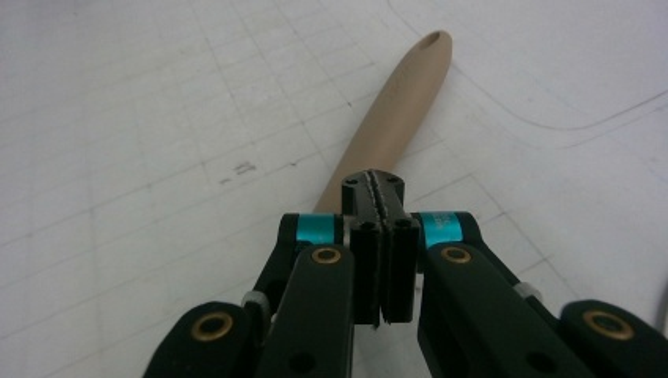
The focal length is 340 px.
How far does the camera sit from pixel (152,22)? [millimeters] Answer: Pixel (152,22) appears at a camera distance of 214 mm.
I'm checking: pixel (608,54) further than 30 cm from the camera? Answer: No
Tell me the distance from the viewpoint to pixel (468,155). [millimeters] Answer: The distance between the lens and pixel (468,155) is 139 mm.
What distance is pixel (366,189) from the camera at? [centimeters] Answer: Looking through the camera, pixel (366,189) is about 8.5 cm away.
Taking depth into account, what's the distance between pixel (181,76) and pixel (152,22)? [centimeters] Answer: The vector from pixel (181,76) to pixel (152,22) has a length of 6.5 cm.
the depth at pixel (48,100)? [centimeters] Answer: Seen from the camera, pixel (48,100) lies at a depth of 18.1 cm.
